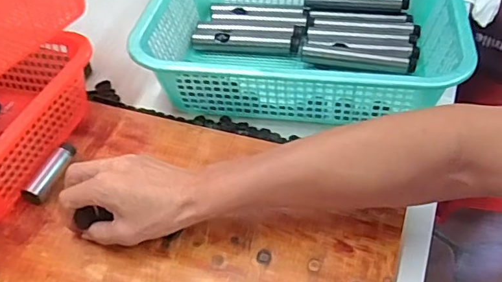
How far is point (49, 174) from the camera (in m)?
0.53
